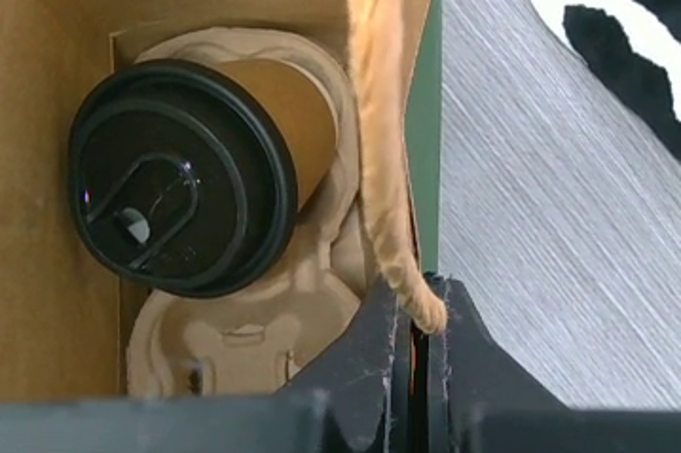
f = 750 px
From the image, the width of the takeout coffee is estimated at 67 millimeters.
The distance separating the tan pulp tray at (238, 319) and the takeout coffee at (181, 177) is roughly 62 millimeters.
